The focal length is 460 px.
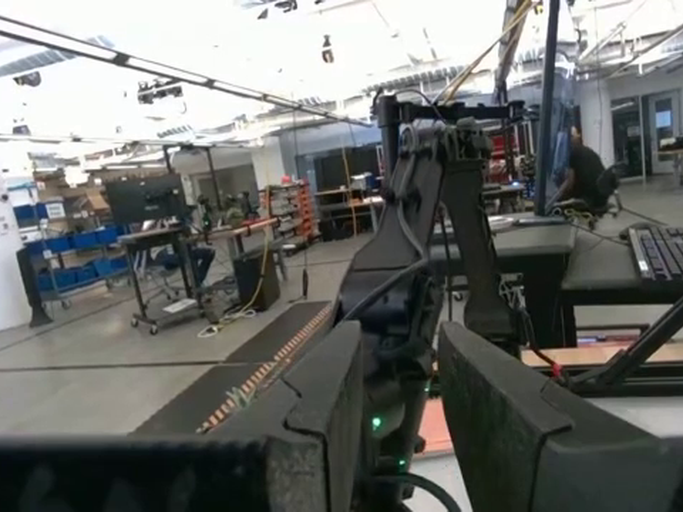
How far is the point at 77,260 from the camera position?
5.421 m

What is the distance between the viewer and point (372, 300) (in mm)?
339

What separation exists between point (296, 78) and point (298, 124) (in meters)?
0.591

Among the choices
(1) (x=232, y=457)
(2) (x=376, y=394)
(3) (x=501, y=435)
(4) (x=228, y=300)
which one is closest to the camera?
(1) (x=232, y=457)

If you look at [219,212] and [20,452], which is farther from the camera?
[219,212]

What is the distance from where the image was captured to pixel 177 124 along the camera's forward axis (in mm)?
5509

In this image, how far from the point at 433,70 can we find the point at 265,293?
3.157 m

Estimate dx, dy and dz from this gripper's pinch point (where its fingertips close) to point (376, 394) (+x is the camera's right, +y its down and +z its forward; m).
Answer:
(0.010, 0.075, 0.206)

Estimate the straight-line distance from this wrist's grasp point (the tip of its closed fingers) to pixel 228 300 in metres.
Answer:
4.904

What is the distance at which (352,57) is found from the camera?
5214 mm

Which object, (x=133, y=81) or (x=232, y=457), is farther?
(x=133, y=81)

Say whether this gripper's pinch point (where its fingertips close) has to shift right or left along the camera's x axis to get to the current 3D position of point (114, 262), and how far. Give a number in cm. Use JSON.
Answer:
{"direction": "left", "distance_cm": 263.9}

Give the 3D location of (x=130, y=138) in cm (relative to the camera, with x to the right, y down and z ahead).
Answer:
(-241.9, -134.5, 536.2)

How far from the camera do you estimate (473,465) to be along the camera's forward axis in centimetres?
8.1

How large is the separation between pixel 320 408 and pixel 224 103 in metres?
5.930

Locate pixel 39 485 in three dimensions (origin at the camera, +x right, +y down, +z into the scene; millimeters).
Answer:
(-24, 18, 36)

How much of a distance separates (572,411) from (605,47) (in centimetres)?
614.5

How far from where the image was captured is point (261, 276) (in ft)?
15.438

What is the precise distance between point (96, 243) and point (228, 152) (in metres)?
1.818

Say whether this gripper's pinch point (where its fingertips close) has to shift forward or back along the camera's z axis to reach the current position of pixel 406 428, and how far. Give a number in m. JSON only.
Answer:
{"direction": "forward", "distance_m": 0.243}

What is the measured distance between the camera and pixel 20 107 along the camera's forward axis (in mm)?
4931

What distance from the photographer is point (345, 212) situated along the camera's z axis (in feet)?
19.710

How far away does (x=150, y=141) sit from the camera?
544.3cm

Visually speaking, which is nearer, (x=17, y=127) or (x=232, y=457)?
(x=232, y=457)

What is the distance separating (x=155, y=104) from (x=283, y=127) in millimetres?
1483

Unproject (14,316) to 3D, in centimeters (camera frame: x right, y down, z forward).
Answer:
(-347.1, 64.5, 497.6)

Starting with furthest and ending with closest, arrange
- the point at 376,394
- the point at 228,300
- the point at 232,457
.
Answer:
the point at 228,300 → the point at 376,394 → the point at 232,457
